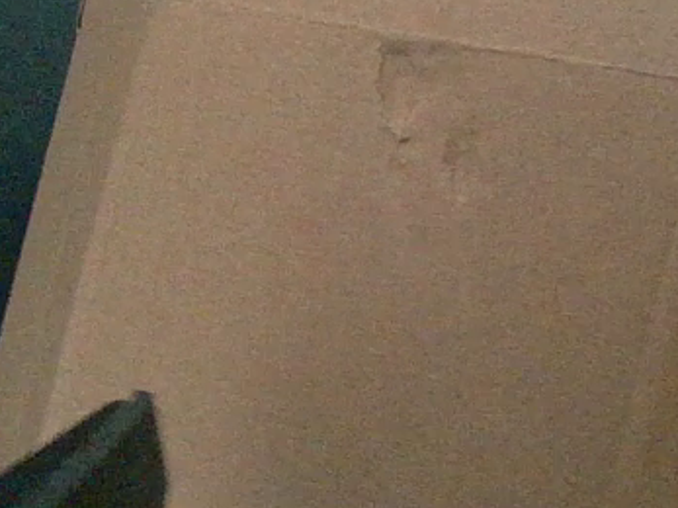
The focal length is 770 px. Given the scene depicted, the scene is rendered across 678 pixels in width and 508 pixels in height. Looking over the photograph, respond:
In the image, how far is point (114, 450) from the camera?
0.084 m

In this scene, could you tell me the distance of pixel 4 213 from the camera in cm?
21.8

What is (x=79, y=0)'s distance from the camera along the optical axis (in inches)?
9.06

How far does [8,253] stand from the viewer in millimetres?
218

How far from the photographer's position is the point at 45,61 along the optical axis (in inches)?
8.86

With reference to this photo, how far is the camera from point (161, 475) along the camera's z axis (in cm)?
10.1

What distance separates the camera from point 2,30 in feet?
0.722

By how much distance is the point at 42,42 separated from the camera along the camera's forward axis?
8.86 inches
